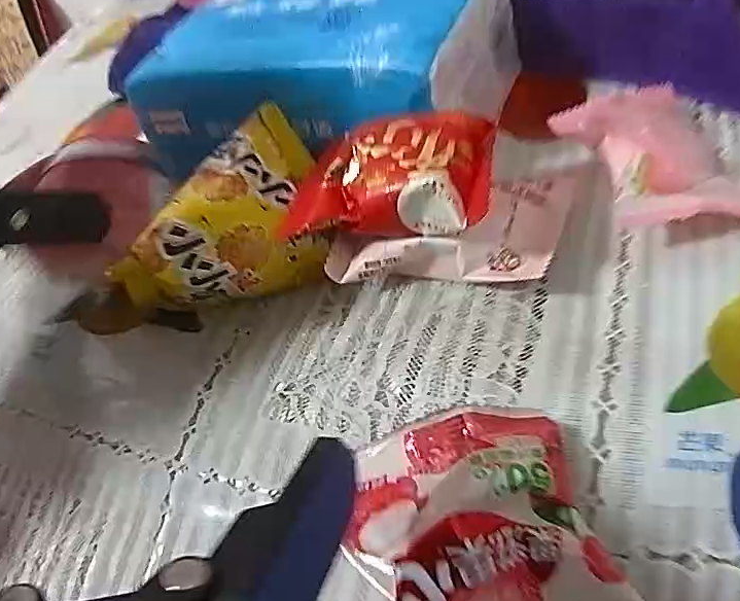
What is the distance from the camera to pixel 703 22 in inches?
8.23

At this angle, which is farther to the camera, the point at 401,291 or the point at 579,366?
the point at 401,291

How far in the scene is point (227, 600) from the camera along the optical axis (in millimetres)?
75

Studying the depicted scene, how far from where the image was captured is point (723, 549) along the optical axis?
124 mm

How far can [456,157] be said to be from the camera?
0.591 ft

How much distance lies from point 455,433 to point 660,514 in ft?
0.18

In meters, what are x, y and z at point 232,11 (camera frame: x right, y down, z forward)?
(-0.068, -0.126, 0.261)

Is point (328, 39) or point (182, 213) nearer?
point (182, 213)

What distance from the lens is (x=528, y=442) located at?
0.14m

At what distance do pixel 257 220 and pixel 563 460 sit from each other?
115 mm

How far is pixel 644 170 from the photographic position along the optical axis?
177 mm

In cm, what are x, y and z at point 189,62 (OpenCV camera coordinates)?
(-8.0, -9.7, 24.8)

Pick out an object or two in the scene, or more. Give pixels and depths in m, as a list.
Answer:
- red-and-white snack bag (495, 562): 0.125 m

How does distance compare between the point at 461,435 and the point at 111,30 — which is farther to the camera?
the point at 111,30

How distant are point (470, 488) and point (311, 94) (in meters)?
0.15

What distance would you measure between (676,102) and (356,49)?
0.400ft

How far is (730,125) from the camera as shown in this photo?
212 millimetres

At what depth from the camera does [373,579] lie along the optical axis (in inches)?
5.84
